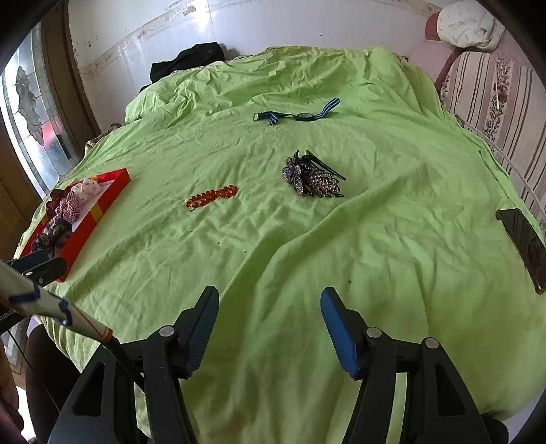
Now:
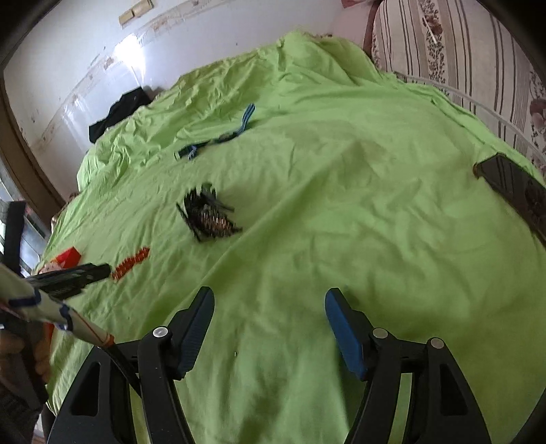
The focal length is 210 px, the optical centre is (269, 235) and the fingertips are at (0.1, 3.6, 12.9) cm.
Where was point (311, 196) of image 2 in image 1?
[394, 191]
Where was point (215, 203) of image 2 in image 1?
[324, 167]
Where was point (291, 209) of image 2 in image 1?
[383, 195]
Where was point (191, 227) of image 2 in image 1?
[290, 181]
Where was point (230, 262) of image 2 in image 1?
[340, 216]
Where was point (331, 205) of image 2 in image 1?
[407, 201]
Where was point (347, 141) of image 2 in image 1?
[417, 160]
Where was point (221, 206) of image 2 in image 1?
[331, 172]
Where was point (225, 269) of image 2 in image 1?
[337, 220]
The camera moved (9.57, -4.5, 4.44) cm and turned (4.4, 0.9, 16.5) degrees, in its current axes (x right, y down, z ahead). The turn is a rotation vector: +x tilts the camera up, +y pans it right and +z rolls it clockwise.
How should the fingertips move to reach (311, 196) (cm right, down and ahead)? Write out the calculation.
Match in image 1: (394, 191)
Lens distortion: too large to triangulate
Depth by eye ~ 18.9 cm
Right of the camera = (x - centre x) * depth / focal length = (311 - 269) * 18.9 / 210 = 3.8 cm
Down from the camera = (y - centre y) * depth / focal length = (196 - 235) * 18.9 / 210 = -3.5 cm
From the fingertips = (right, down, depth) - fingertips = (3.8, -3.5, 18.9) - (0.1, 3.6, 12.9) = (3.7, -7.1, 6.0) cm
Between the fingers? no
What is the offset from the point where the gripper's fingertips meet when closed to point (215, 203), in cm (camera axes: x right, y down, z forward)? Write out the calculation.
Match in image 1: (324, 167)
Lens distortion: small
Without the rotation = (324, 167) rotated by (-4.4, -0.9, -16.5) degrees = (301, 173)
Shift in x = 301 - 215 = 86 px
Pixels from centre = 301 - 269 = 32 px
Depth = (focal length * move right - pixels from centre * move ahead) / shift = (210 * 9.57 - 32 * 4.44) / 86 = (2009.7 - 142.08) / 86 = 1867.62 / 86 = 21.7 cm
Right of the camera ~ -5.8 cm
Down from the camera ~ -3.5 cm
From the fingertips = (right, down, depth) - fingertips = (-5.8, -3.5, 21.7) - (0.1, 3.6, 12.9) = (-5.9, -7.1, 8.8) cm
Between the fingers? no
